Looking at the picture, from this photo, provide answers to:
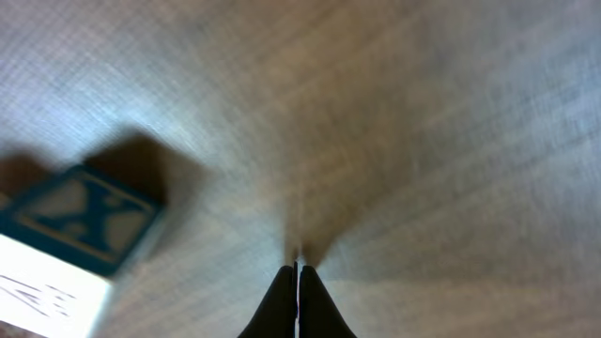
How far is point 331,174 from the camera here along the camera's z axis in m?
0.084

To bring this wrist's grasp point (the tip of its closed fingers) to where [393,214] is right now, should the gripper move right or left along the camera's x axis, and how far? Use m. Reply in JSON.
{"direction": "right", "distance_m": 0.028}

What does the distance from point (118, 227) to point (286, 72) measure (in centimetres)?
5.7

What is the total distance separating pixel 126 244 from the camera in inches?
2.93

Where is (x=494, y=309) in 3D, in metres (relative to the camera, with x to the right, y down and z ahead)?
(0.068, 0.049, 0.105)

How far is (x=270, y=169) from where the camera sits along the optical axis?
8.4 cm

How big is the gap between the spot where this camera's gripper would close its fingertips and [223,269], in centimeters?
2.7

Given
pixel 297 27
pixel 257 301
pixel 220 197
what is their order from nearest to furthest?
1. pixel 297 27
2. pixel 220 197
3. pixel 257 301

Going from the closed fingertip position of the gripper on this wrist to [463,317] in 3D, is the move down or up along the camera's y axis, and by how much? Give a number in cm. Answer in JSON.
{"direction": "down", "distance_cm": 1.9}

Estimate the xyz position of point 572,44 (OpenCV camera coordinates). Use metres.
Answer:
(0.060, -0.027, 0.066)

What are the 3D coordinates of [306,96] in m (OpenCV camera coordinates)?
(0.002, -0.018, 0.074)

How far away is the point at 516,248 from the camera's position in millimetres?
92

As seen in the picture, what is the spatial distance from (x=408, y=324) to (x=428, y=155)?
0.069 m

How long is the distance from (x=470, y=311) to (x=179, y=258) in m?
0.103

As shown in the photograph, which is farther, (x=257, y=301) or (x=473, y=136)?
(x=257, y=301)

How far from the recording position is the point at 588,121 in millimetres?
73

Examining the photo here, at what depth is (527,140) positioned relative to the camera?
0.076m

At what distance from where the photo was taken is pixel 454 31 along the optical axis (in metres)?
0.066

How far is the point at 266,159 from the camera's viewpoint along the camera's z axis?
0.083 meters

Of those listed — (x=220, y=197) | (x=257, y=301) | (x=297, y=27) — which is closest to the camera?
(x=297, y=27)

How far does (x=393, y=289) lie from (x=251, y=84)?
0.267 ft

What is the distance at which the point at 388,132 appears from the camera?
0.254 feet

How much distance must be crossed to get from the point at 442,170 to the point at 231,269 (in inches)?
2.89

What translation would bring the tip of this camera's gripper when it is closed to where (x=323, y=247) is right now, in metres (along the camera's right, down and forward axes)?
(0.008, -0.010, 0.001)

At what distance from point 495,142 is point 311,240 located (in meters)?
0.058

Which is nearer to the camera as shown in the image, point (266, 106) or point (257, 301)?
point (266, 106)
